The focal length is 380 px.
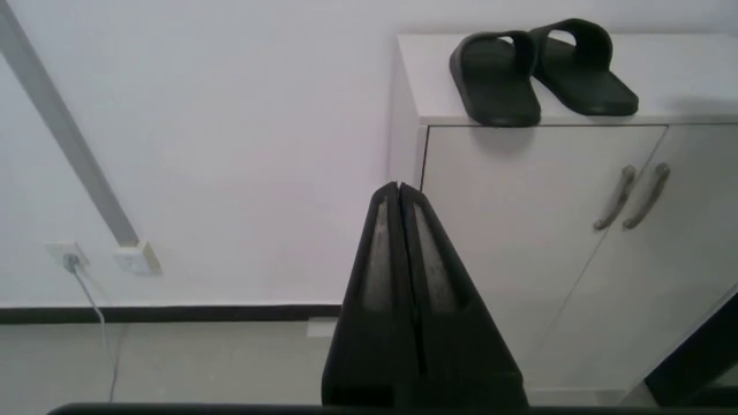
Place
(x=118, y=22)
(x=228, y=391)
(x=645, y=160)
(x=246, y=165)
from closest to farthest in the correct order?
1. (x=645, y=160)
2. (x=118, y=22)
3. (x=246, y=165)
4. (x=228, y=391)

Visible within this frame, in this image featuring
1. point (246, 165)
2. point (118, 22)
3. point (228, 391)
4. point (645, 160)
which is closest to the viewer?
point (645, 160)

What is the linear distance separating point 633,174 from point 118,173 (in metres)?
0.677

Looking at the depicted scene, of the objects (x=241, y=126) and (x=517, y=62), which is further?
(x=241, y=126)

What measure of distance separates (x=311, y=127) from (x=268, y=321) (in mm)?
485

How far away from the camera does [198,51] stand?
47.3 centimetres

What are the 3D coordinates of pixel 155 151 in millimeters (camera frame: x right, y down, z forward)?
(-313, -93, 561)

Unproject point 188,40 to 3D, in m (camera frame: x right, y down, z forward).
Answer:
(-0.219, -0.216, 0.465)

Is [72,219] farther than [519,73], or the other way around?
[72,219]

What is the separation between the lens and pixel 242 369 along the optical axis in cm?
76.8

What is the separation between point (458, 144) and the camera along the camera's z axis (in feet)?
0.992

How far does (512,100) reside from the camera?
0.945 ft

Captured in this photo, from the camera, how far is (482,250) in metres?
0.392

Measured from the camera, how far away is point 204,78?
496mm

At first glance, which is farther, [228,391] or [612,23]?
[228,391]

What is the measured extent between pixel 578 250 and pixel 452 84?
0.752 ft

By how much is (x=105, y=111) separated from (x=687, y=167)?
0.690 metres

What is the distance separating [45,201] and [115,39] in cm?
32.9

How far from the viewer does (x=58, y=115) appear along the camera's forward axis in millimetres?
508

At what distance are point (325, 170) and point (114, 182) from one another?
337 millimetres

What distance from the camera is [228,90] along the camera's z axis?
0.507 meters

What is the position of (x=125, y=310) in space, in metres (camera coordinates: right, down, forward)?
(-0.511, 0.210, 0.800)

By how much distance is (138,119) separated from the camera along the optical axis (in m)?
0.527
